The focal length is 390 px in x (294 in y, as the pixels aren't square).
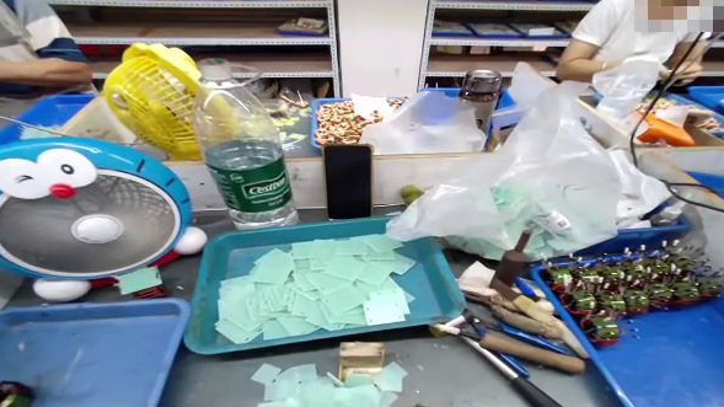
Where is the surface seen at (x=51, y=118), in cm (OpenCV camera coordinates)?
(-76.2, -26.9, 106.0)

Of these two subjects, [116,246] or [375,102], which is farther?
[375,102]

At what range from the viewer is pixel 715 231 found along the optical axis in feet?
1.775

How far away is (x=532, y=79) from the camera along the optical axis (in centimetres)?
99.0

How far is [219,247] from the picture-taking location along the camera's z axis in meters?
0.584

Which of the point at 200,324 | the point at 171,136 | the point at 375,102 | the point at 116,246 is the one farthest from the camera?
the point at 375,102

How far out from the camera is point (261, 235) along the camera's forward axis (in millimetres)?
604

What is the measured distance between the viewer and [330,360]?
0.433 metres

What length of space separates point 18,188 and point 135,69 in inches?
14.49

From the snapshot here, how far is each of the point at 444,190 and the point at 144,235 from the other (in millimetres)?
396

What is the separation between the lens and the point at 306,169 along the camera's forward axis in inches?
25.55

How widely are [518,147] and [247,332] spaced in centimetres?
42.4

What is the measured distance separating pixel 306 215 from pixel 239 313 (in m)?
0.257

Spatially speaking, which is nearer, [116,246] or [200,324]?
[200,324]

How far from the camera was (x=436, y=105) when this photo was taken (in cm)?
65.7

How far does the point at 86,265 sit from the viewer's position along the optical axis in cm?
53.3

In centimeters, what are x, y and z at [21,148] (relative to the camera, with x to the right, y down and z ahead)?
(-33.7, -6.8, 42.1)

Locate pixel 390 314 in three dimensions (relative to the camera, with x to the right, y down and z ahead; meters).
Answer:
(0.037, 0.187, 0.471)

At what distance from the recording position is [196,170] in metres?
0.663

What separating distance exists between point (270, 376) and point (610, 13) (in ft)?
4.793

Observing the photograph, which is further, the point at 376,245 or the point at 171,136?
the point at 171,136

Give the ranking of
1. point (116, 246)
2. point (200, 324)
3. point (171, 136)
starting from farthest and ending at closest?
point (171, 136)
point (116, 246)
point (200, 324)

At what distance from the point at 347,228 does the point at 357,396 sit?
0.322 metres
